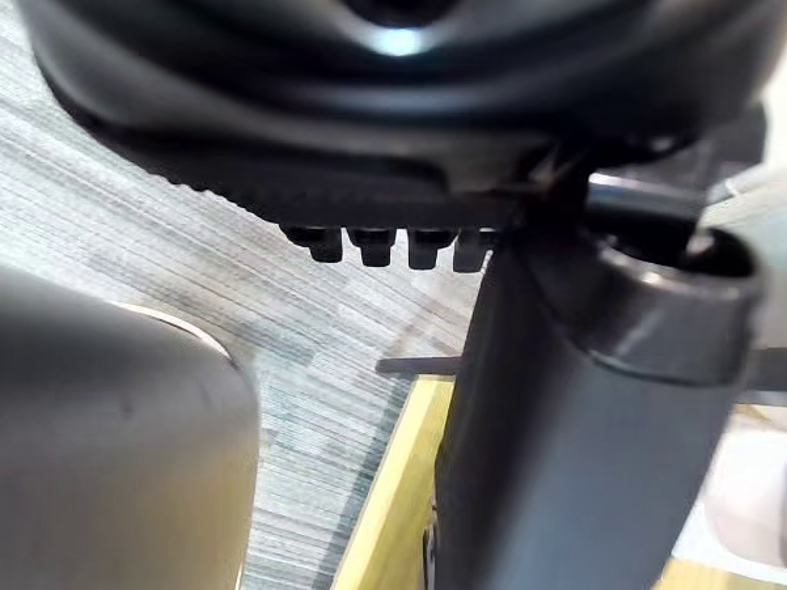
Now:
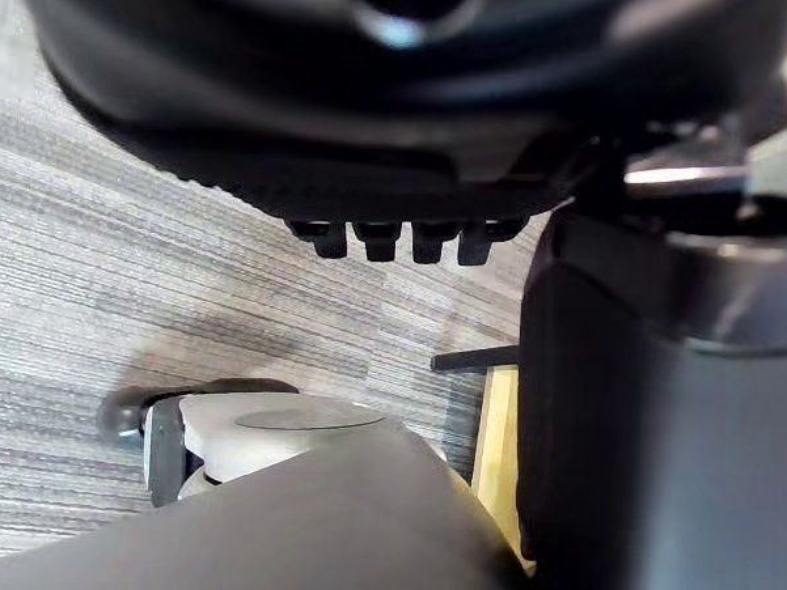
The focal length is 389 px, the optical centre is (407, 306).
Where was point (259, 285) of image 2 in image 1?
[228, 270]
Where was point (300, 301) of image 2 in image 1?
[262, 289]
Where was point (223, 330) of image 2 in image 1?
[188, 301]
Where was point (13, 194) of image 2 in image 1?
[44, 168]
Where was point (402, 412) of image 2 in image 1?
[338, 403]
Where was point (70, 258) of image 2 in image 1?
[76, 224]
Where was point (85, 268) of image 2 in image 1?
[87, 234]
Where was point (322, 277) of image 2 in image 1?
[287, 273]
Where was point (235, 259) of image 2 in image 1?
[210, 245]
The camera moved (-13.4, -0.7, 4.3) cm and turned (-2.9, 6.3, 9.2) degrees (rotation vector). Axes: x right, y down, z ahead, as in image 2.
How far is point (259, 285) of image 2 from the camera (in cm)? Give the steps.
Match in image 1: (228, 270)
Lens distortion: small
Corrected for the turn = (228, 270) rotated by (2.9, -6.3, -9.2) degrees = (167, 282)
Disparity in x = 167 - 259 = -92 px
Pixels from centre = 167 - 407 = -240 px
Depth = (focal length * move right - pixels from centre * move ahead) / disparity = (389 * (-13.4) - (-240) * 4.3) / (-92) = (-5212.6 - (-1032)) / (-92) = -4180.6 / (-92) = 45.4 cm
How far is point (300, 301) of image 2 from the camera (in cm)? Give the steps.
Match in image 1: (262, 289)
Lens distortion: small
Corrected for the turn = (262, 289) rotated by (2.9, -6.3, -9.2) degrees = (208, 296)
Disparity in x = 208 - 300 = -92 px
Pixels from centre = 208 - 407 = -199 px
Depth = (focal length * move right - pixels from centre * move ahead) / disparity = (389 * (-13.4) - (-199) * 4.3) / (-92) = (-5212.6 - (-855.7)) / (-92) = -4356.9 / (-92) = 47.4 cm
